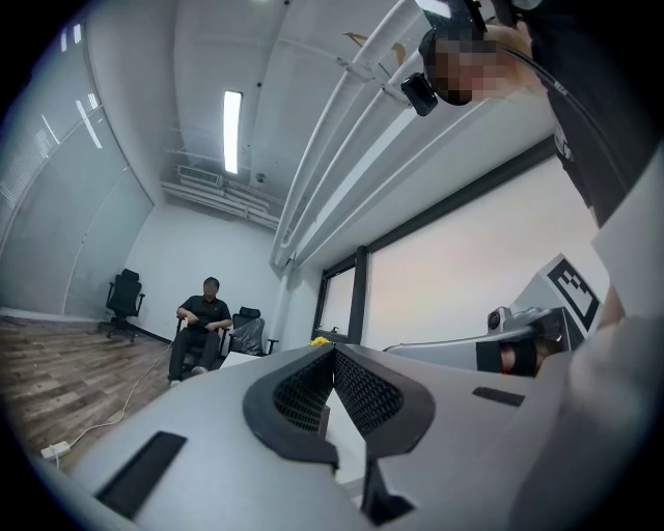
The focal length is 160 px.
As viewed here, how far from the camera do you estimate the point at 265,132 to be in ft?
5.737

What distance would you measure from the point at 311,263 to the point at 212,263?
6.746ft

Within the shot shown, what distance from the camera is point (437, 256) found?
2.908ft

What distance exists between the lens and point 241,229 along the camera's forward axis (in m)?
3.076

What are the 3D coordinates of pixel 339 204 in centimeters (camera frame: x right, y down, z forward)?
(7.0, -57.1, 138.5)

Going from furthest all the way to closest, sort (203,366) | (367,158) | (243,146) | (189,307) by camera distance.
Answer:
(243,146) > (189,307) > (203,366) > (367,158)

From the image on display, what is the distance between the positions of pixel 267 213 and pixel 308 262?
156.6 centimetres

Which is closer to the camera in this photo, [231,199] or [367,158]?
[367,158]

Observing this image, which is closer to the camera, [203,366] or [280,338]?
[203,366]

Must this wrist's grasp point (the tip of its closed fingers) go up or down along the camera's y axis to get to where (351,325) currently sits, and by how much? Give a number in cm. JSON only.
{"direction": "down", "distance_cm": 45.6}

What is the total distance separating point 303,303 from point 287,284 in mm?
779

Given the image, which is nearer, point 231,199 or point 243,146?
point 243,146

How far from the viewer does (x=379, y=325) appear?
1.163 meters

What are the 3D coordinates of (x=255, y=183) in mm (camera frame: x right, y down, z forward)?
(-1504, -1652, 2698)

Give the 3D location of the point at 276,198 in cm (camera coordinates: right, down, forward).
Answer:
(-115.4, -141.6, 300.3)

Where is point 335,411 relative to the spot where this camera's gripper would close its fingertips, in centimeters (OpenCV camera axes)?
(0.3, 41.1, 28.6)

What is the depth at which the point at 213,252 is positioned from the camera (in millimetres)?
2659

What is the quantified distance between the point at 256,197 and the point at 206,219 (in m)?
1.191

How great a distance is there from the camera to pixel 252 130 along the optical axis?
1821mm

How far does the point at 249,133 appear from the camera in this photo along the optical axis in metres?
1.862

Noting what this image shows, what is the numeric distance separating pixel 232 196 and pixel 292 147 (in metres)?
1.509

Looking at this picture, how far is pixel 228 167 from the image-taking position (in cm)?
183.8

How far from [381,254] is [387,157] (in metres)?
0.813

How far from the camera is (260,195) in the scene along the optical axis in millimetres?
2863

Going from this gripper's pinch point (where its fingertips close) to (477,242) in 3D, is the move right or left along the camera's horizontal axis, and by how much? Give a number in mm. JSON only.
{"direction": "right", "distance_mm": 776}

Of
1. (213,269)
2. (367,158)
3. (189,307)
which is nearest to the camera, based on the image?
(367,158)

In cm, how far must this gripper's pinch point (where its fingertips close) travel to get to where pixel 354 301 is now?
130.9
